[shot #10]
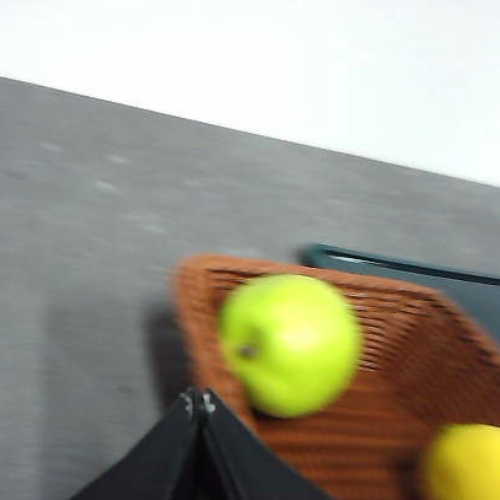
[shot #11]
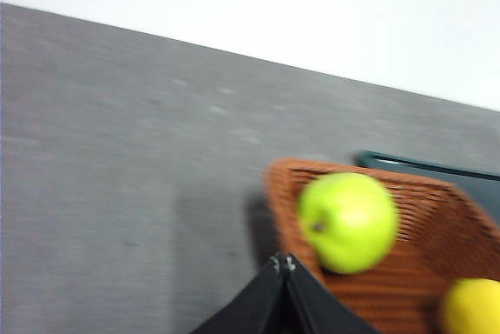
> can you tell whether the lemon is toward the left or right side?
Right.
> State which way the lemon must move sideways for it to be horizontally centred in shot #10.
Left.
